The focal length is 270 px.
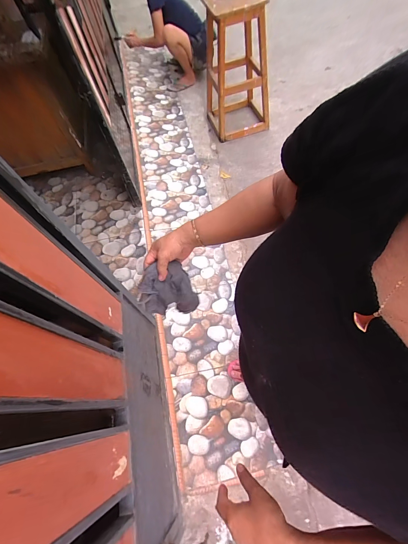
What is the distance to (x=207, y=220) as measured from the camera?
1.664 feet

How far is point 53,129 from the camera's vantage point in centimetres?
128.7

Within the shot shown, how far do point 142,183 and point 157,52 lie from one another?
59.62 inches

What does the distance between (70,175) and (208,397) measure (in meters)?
1.416

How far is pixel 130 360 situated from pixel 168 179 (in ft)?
3.825

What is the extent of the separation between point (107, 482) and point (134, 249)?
3.302 feet

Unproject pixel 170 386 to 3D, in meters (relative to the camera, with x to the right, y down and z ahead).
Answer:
(-0.134, 0.461, 1.069)

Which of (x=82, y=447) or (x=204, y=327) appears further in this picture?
(x=204, y=327)

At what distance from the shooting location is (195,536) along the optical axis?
0.895m

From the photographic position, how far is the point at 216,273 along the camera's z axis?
135.3cm

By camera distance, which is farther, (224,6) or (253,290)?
(224,6)

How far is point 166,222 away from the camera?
1447mm

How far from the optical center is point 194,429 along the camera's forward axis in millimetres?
1016

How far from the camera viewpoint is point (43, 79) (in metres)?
1.070

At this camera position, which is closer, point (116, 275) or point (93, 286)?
point (93, 286)

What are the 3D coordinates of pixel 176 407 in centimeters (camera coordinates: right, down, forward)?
(-10.6, 52.8, 103.9)

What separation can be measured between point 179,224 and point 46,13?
0.905 metres

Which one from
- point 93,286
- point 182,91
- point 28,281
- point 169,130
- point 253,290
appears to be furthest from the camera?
point 182,91

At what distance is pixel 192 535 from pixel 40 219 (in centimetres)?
109.2

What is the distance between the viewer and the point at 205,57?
204.9 cm

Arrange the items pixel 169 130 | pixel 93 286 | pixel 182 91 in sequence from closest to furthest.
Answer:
pixel 93 286
pixel 169 130
pixel 182 91

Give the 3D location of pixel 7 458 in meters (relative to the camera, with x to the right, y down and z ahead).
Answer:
(-0.218, 0.208, 0.296)

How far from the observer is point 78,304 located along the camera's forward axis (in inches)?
21.08
